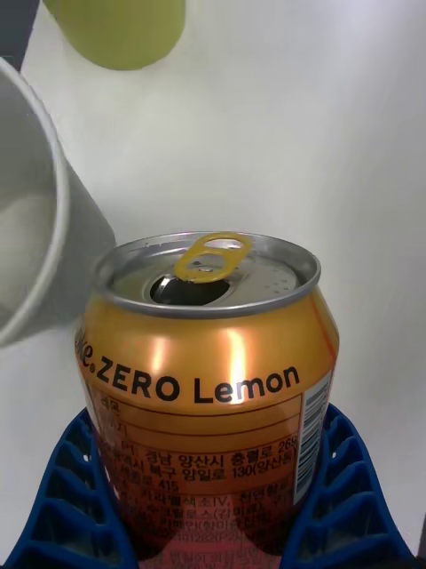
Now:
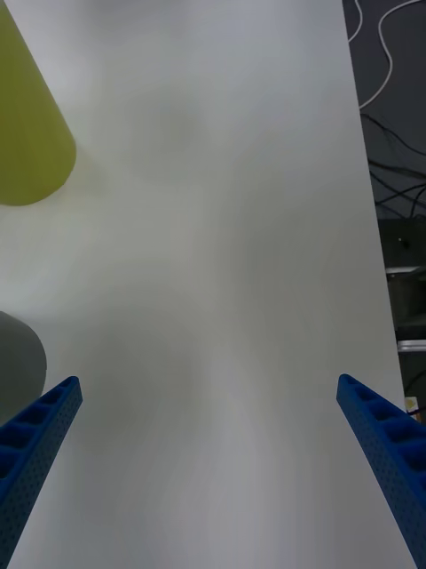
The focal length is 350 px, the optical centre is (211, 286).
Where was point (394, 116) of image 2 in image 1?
out of view
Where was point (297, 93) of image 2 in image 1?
out of view
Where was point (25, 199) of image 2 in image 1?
[117, 62]
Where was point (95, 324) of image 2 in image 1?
[174, 232]
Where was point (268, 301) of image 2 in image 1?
[355, 258]
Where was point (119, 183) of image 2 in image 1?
[228, 77]
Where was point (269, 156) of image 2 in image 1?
[400, 98]
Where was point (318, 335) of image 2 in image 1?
[392, 304]
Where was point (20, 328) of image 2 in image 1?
[102, 217]
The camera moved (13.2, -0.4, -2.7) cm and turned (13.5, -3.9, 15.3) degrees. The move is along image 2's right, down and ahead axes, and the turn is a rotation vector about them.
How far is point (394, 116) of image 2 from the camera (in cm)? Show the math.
In image 1: out of view, so can't triangulate
Depth by eye: about 148.2 cm
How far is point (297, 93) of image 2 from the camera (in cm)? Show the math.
In image 1: out of view, so can't triangulate
Depth by eye: about 53.8 cm
